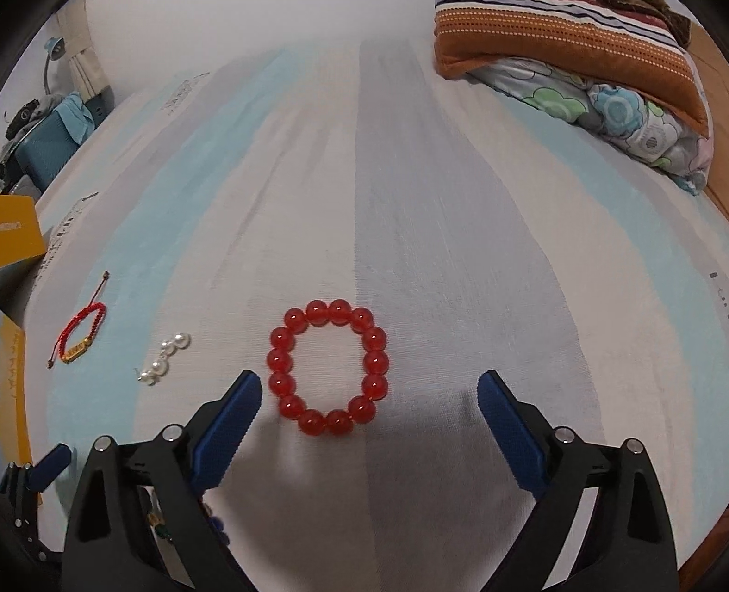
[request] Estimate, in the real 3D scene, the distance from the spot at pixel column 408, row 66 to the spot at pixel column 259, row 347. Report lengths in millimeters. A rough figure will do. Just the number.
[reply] 697
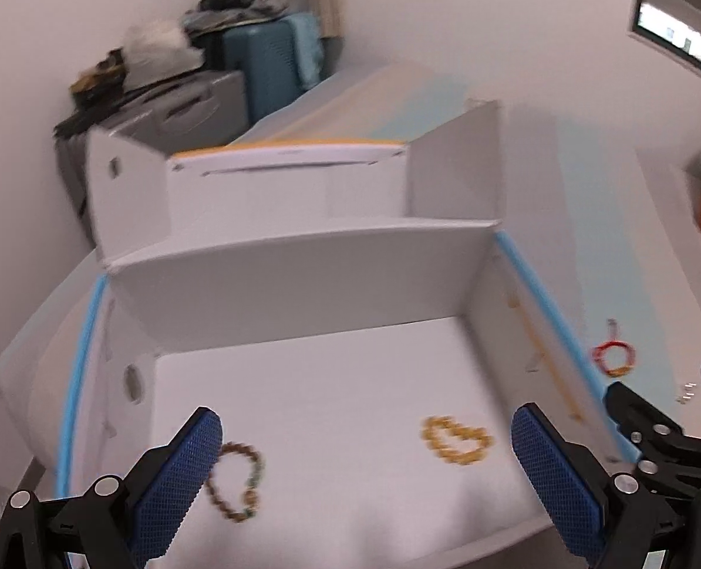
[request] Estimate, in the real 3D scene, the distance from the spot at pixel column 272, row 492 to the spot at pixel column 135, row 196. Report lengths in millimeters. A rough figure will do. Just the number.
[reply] 308
